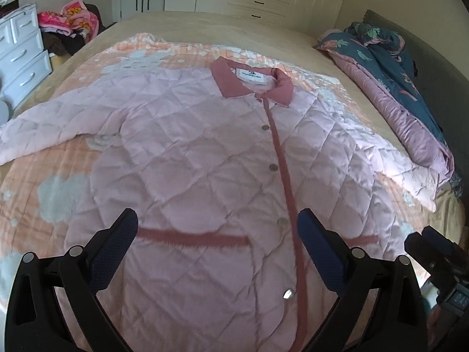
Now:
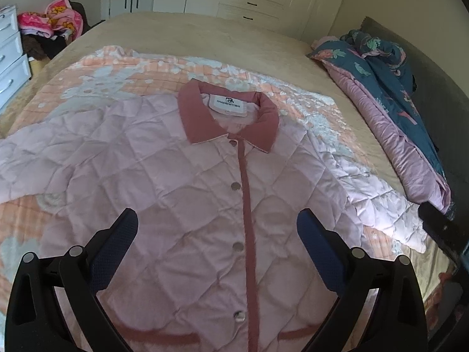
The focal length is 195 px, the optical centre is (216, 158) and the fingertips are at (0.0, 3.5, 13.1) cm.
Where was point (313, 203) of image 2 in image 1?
[329, 145]
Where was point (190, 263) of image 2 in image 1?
[237, 174]
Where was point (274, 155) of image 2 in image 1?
[293, 110]
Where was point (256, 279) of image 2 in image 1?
[292, 190]
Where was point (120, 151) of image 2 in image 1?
[170, 100]
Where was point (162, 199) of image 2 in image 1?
[208, 132]
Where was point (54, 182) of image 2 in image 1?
[109, 122]
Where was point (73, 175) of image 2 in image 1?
[127, 118]
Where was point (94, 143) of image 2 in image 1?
[146, 95]
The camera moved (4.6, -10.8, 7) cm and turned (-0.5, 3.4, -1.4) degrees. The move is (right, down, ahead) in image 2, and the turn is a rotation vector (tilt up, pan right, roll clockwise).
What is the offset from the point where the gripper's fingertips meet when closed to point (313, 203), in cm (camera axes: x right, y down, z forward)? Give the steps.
Match in image 1: (329, 145)
Lens distortion: too large to triangulate
Estimated depth ≈ 31.2 cm
Right of the camera ≈ 17.5 cm
Down from the camera ≈ 8.2 cm
From the fingertips = (right, down, depth) − fingertips = (17.5, 8.2, 31.2) − (0.0, 3.5, 13.1) = (17.5, 4.7, 18.1) cm
Between the fingers? no
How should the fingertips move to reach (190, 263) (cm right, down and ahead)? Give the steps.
Match in image 1: (237, 174)
Lens distortion: too large to triangulate
Estimated depth ≈ 21.6 cm
Right of the camera ≈ -3.2 cm
Down from the camera ≈ 13.1 cm
From the fingertips = (right, down, depth) − fingertips = (-3.2, 13.1, 21.6) − (0.0, 3.5, 13.1) = (-3.2, 9.6, 8.5) cm
Between the fingers? no
